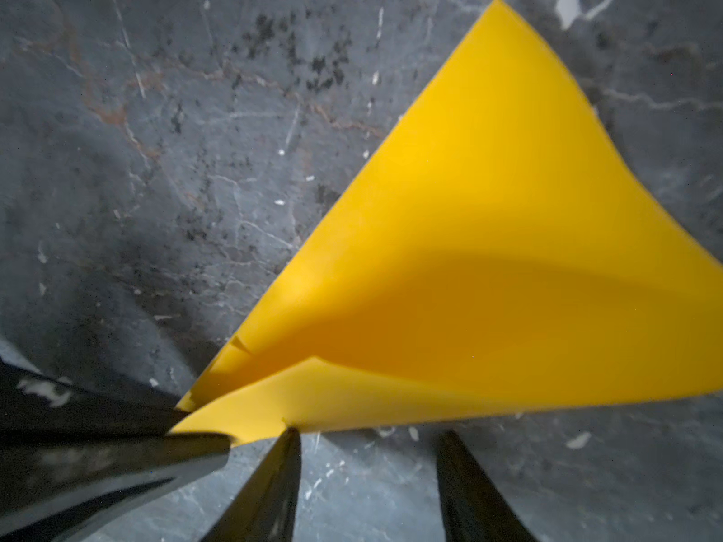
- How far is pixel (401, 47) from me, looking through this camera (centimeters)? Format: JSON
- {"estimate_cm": 7.6}
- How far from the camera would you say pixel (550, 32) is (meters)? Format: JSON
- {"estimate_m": 0.069}
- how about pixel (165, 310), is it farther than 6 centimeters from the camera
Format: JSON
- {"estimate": true}
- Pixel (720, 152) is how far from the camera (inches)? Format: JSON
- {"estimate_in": 2.6}
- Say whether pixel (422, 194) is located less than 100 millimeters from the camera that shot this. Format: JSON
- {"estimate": true}
